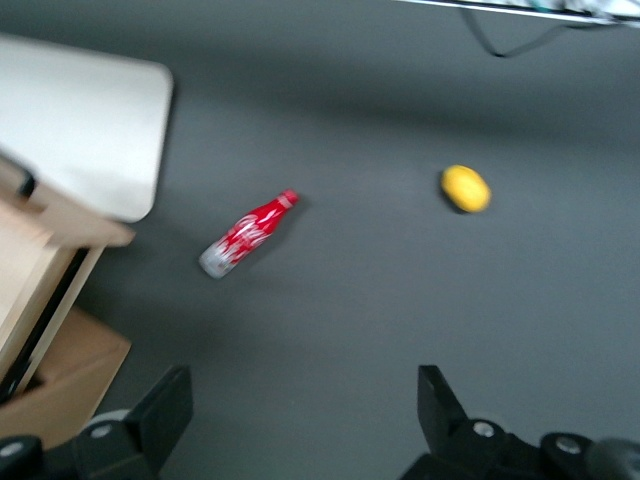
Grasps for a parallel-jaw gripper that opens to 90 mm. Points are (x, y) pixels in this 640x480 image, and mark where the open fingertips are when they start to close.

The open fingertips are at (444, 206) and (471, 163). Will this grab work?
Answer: Yes

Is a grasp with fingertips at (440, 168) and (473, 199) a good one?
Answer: No

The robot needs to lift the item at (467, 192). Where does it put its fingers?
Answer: [[444, 202], [482, 176]]

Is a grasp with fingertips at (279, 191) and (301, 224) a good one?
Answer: No

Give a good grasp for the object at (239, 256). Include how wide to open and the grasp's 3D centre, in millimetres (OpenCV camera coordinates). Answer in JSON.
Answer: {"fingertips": [[237, 217], [264, 249]], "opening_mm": 72, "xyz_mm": [-126, -13, 665]}

